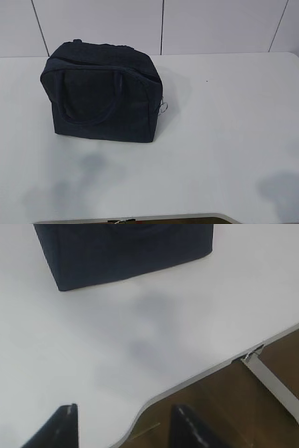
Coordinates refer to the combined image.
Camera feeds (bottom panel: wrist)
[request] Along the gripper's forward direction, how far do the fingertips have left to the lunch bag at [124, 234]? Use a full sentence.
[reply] Only counting the approach direction, the lunch bag at [124, 234] is forward of the fingertip plane by 33.6 centimetres.
